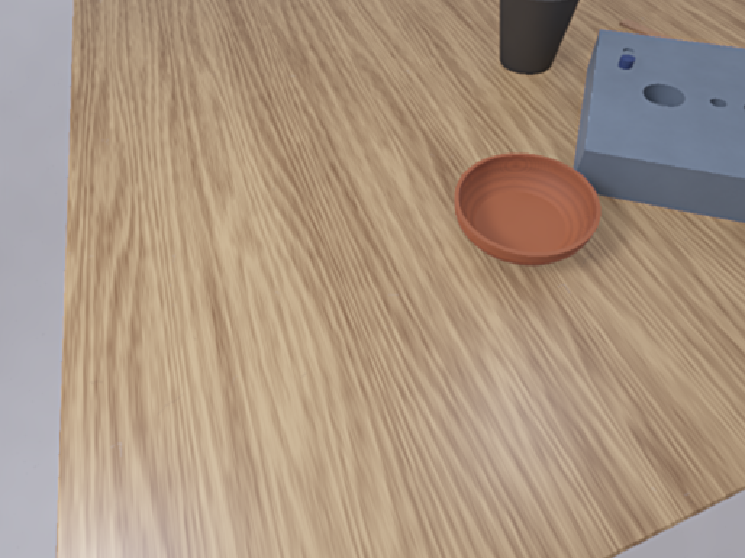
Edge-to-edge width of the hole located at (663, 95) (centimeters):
4
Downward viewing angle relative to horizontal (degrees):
54
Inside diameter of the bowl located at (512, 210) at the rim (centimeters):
11
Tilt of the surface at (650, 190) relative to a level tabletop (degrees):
90
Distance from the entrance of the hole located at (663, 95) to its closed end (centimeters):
2
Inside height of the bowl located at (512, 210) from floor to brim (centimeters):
3
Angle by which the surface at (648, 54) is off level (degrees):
0
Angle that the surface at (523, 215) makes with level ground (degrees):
0
